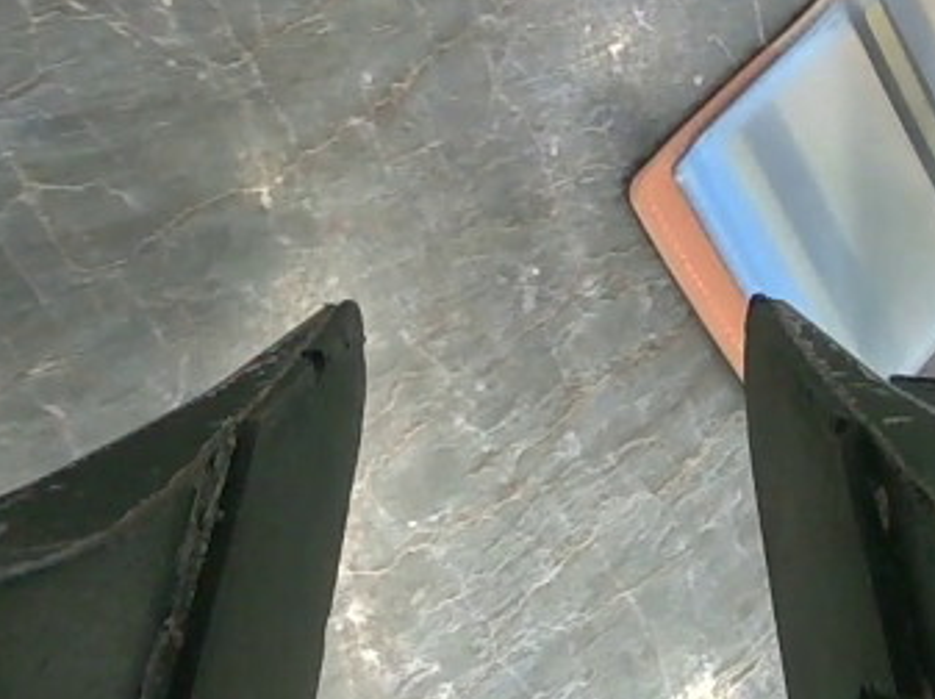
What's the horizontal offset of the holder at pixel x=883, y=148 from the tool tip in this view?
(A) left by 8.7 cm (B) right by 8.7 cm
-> B
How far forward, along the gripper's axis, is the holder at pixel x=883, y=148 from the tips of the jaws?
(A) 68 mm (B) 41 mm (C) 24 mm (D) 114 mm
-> D
